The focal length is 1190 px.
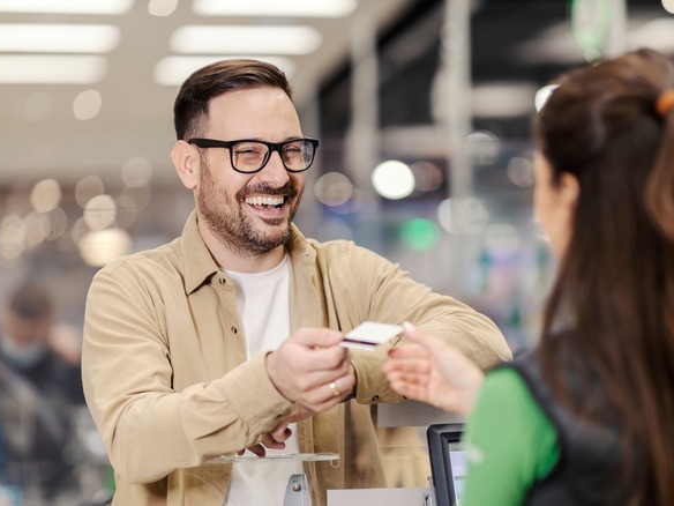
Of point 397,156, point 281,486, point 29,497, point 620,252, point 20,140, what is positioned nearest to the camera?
point 620,252

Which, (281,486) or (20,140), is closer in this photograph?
(281,486)

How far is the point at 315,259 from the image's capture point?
7.83 ft

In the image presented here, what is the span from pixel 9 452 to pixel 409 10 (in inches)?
272

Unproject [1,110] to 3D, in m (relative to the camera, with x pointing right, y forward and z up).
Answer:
(-4.21, 14.99, 1.79)

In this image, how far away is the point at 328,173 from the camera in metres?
13.6

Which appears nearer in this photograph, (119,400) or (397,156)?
(119,400)

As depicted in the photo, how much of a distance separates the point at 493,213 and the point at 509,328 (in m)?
1.02

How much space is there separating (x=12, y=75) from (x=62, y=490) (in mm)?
7405

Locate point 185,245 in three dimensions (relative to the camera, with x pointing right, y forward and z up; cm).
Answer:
(-29, 230, 1)

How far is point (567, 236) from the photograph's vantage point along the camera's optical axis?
1.38 m

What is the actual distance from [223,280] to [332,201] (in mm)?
11288

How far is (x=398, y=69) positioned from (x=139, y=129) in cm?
443

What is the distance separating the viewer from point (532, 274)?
31.0 ft

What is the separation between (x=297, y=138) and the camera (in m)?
2.28

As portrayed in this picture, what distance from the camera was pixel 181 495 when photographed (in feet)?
6.69

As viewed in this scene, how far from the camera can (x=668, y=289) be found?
50.8 inches

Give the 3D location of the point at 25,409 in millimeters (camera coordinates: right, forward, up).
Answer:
(-1651, 6329, -830)

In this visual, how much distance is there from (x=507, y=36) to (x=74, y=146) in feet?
22.1

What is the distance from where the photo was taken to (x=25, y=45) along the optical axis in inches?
459

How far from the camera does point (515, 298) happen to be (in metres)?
9.51

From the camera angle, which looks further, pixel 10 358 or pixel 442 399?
pixel 10 358

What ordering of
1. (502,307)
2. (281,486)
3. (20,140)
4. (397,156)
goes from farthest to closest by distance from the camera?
(20,140), (397,156), (502,307), (281,486)
